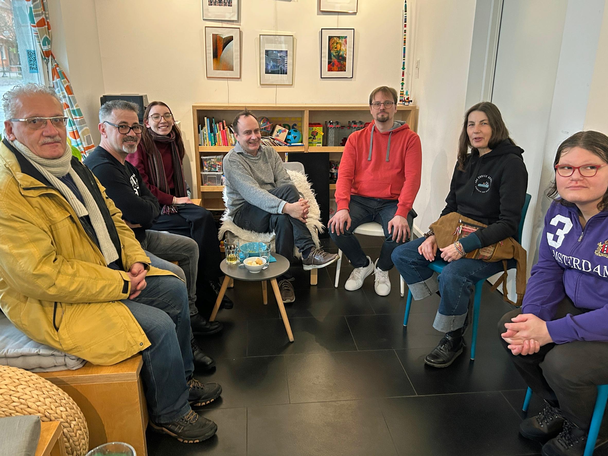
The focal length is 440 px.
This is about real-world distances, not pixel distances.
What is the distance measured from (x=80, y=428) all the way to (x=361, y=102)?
391cm

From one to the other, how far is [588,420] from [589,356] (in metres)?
0.24

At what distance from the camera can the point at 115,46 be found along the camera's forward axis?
4.16 m

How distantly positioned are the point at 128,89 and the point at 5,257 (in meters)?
3.34

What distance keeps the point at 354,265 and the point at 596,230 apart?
5.48 ft

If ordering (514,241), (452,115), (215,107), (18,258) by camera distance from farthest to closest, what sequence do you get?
(215,107) > (452,115) > (514,241) > (18,258)

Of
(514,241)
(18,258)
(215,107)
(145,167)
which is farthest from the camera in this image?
(215,107)

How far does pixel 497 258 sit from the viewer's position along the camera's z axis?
6.97ft

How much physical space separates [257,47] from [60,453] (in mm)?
3870

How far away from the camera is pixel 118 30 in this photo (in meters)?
4.12

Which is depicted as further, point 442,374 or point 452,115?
point 452,115

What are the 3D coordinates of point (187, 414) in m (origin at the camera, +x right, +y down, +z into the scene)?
(-0.46, 0.74, 1.73)

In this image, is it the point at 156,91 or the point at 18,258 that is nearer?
the point at 18,258

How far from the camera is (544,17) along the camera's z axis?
2490 mm

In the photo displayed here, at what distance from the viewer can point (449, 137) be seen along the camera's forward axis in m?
3.43

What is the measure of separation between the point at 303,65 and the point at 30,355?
3.67 meters

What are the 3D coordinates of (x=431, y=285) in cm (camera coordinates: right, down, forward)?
(70, 31, 241)

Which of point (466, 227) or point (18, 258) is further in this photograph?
point (466, 227)

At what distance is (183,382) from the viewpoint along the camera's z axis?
1.71m

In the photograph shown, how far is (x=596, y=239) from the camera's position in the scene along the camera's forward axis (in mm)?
1533

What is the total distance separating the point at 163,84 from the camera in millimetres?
4289

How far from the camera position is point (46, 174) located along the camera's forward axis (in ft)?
5.01

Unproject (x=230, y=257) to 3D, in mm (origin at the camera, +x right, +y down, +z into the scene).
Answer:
(-409, 166, 2443)
